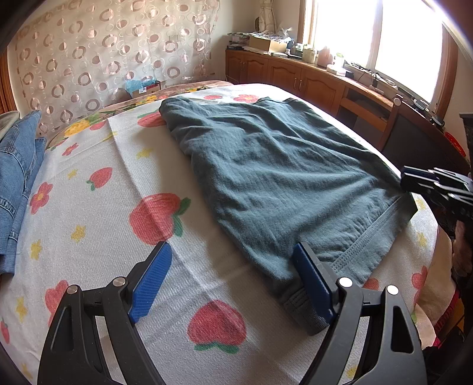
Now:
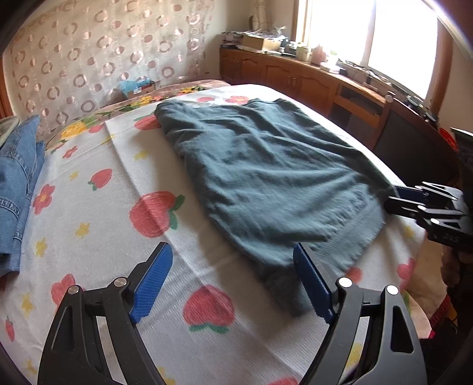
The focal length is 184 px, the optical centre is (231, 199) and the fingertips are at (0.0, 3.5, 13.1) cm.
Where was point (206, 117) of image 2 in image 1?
[214, 115]
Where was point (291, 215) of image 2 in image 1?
[308, 221]
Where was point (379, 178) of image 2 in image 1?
[395, 182]
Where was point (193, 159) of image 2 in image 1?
[201, 158]
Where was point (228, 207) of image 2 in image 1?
[240, 212]
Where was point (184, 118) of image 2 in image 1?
[191, 115]
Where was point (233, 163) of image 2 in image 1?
[245, 163]
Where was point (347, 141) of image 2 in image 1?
[362, 144]
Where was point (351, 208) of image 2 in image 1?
[368, 215]
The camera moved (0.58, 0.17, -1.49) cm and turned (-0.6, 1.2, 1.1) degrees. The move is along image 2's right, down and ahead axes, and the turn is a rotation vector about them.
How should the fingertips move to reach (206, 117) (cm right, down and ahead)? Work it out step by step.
Match in image 1: (214, 115)
Lens distortion: small
With the camera's turn undone = (214, 115) rotated by (0.6, -1.2, -1.1) degrees = (208, 113)
Shift in y = 113 − 117 = -4 px, too small to triangulate
Depth ≈ 22.9 cm
Right of the camera ≈ -3.4 cm
Down from the camera ≈ -11.1 cm
From the fingertips = (right, down, depth) − fingertips = (-3.4, -11.1, 22.9) − (0.0, 3.5, 13.1) = (-3.4, -14.6, 9.8) cm
Between the fingers? no
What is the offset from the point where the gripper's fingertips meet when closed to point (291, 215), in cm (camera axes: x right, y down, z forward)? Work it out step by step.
Match in image 1: (308, 221)
Lens distortion: too large to triangulate
Depth ≈ 14.2 cm
Right of the camera ≈ 4.8 cm
Down from the camera ≈ 1.2 cm
From the fingertips = (right, down, depth) − fingertips = (4.8, 1.2, 14.2) − (0.0, 3.5, 13.1) = (4.8, -2.3, 1.1) cm
Between the fingers? no
